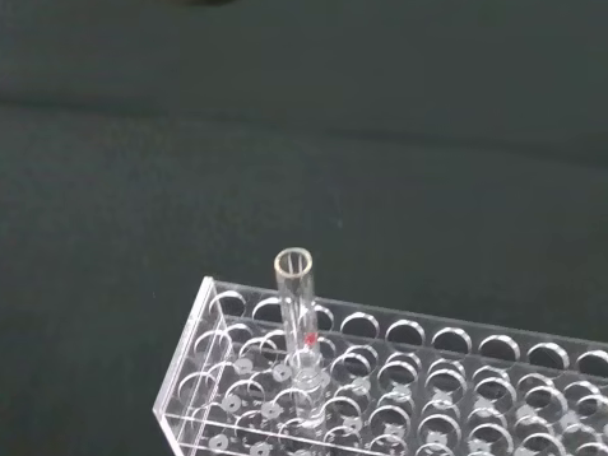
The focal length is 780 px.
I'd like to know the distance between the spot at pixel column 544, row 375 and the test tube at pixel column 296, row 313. From the spot at pixel column 544, row 375 to the test tube at pixel column 296, row 313 it is 16.8 cm.
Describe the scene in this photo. A clear plastic rack with rows of round holes sits on a dark surface. A single clear glass tube with a small red mark stands upright in it, near the rack's left end. The rest of the dark surface is mostly empty.
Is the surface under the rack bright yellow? No, it's dark.
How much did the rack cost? The photo can't show that.
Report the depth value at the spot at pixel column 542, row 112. Relative to the camera, the spot at pixel column 542, row 112 sits at a depth of 59.2 cm.
